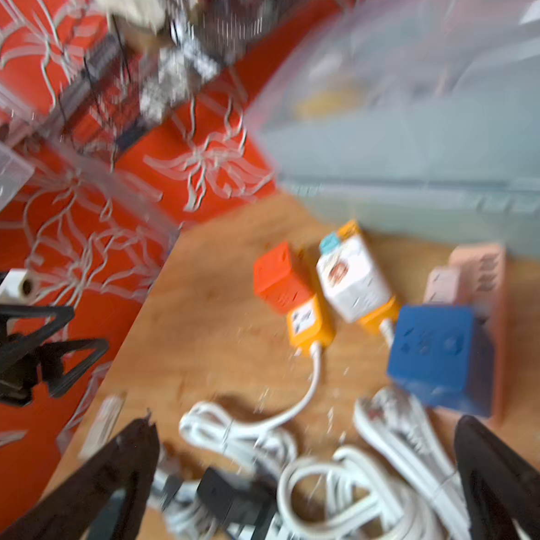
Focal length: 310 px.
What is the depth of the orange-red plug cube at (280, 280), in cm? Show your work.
True size ≈ 8.4 cm
Endpoints: (263, 255), (297, 306)
Apparent size = sqrt((297 - 263)^2 + (306 - 255)^2) = 61 px
Distance from the camera = focal length * true size / apparent size = 310 * 8.4 / 61 = 42.7 cm
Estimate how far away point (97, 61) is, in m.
0.51
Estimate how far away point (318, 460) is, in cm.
29.3
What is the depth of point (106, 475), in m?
0.07
